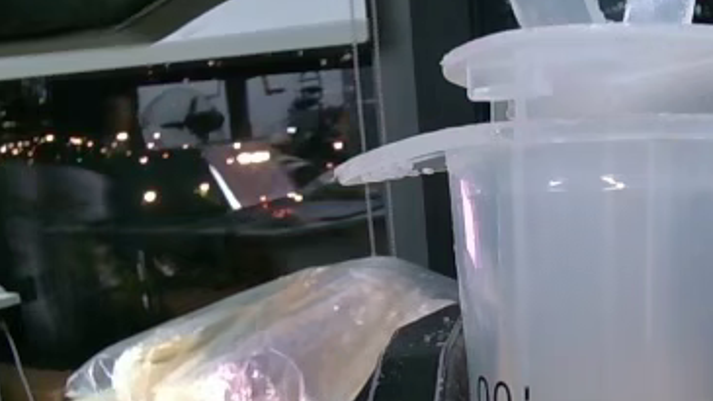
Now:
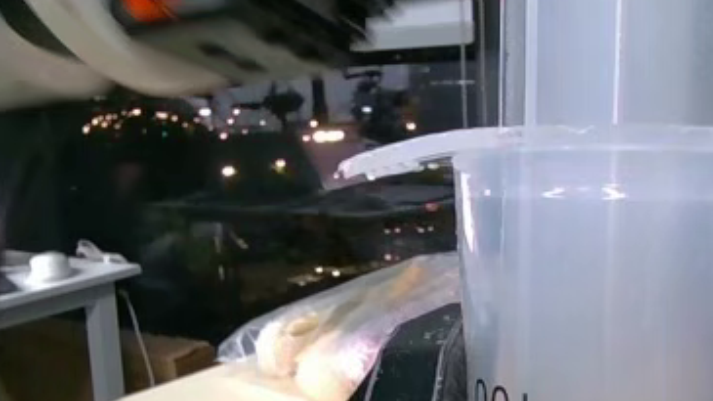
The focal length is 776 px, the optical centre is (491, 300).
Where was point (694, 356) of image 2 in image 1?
moved
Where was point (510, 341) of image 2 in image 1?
moved
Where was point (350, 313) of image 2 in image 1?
[219, 335]
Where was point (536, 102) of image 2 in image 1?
moved
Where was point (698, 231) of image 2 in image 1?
moved
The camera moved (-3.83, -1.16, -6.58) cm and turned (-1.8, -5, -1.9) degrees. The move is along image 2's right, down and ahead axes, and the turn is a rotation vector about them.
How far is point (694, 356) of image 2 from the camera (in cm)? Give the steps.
Same point in image 1: it moved, so can't triangulate
Estimated depth ≈ 7.4 cm
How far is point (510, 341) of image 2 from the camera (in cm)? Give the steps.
Same point in image 1: it moved, so can't triangulate
Estimated depth ≈ 7.7 cm
